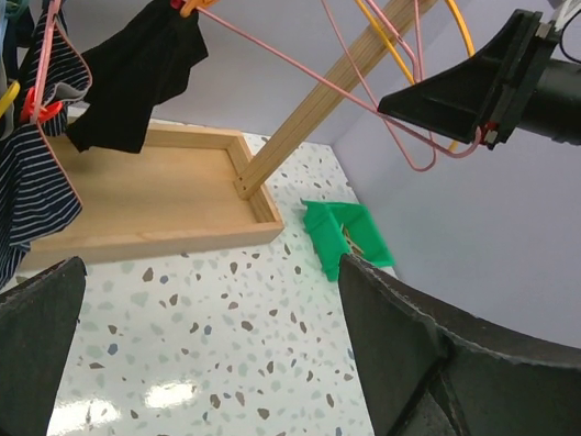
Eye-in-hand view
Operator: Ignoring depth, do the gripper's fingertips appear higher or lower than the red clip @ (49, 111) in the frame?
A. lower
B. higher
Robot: A
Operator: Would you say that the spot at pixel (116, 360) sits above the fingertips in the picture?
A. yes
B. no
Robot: B
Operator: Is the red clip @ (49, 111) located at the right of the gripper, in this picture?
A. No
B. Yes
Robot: A
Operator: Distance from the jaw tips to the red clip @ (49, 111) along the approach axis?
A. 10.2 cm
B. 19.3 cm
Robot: B
